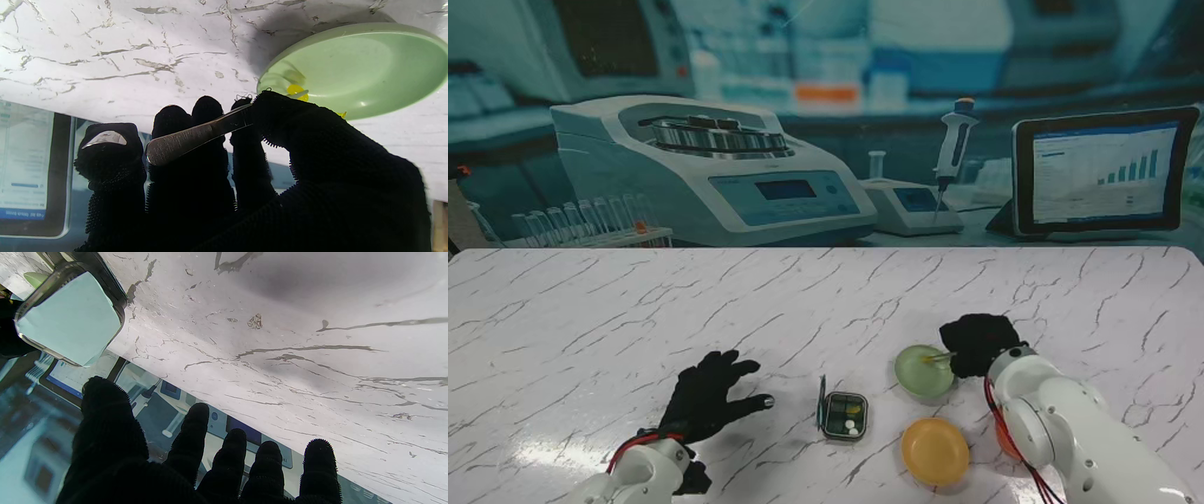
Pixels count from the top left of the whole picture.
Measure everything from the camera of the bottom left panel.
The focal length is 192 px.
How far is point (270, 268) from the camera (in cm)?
8.4
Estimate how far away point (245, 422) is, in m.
0.442
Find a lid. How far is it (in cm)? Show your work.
Location: (70, 315)
Endpoints: (41, 350), (102, 287)
Size in the image = √((102 - 41)² + (350 - 287)²) = 88 px
Physical size ≈ 6.5 cm
Distance from the camera = focal length × physical size / size in the image = 192 × 6.5 / 88 = 14.2 cm
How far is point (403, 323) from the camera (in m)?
0.074
